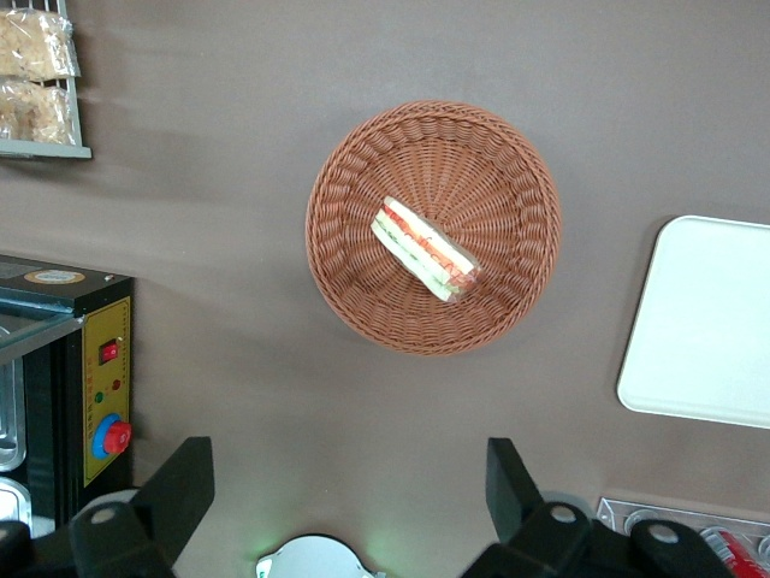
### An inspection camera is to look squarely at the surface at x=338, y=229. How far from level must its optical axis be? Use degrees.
46°

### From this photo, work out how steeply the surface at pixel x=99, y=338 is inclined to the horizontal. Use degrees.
90°

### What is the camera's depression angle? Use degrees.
76°

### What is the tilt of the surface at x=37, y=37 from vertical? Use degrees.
88°

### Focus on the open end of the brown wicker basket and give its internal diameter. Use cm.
27.5 cm

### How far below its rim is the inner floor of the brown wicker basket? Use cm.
4.5 cm

